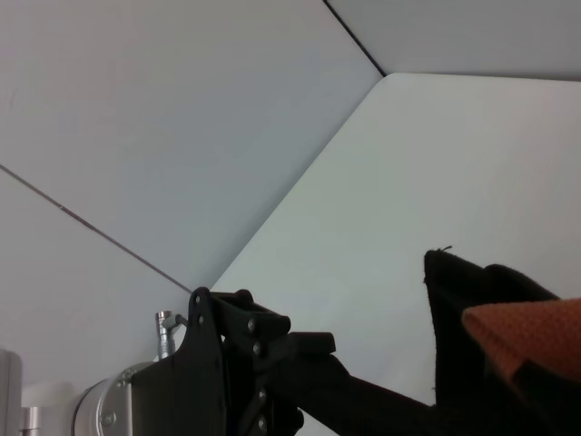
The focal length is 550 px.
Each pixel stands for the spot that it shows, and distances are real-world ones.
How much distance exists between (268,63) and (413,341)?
397 mm

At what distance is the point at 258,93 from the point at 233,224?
176 millimetres

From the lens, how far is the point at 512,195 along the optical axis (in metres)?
0.493

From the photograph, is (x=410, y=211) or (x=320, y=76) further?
(x=320, y=76)

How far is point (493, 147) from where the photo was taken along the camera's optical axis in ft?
1.794

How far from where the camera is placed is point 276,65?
0.699 m

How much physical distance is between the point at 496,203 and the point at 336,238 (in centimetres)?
19.3

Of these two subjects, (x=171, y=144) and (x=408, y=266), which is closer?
(x=408, y=266)

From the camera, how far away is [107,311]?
68.5 cm

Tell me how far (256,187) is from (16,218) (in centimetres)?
28.8

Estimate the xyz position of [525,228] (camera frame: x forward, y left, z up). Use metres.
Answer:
(0.462, -0.190, -0.008)

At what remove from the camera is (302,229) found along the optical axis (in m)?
0.694

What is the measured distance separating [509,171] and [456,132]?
0.340 ft

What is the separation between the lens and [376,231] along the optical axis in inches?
23.33

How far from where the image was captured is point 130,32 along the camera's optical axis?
1.975ft

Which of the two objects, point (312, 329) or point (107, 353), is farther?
point (107, 353)

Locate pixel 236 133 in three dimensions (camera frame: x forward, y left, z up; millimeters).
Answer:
(701, 77, 109)

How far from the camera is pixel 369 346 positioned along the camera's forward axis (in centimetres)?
50.2

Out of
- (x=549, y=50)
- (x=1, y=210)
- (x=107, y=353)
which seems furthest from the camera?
(x=107, y=353)

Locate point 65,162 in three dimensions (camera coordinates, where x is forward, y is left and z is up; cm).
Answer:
(60.8, 25.3, 6.3)

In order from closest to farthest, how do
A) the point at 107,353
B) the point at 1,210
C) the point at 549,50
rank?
the point at 549,50 < the point at 1,210 < the point at 107,353

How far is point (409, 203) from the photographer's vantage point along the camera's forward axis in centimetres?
58.3

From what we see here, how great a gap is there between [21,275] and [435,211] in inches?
18.00
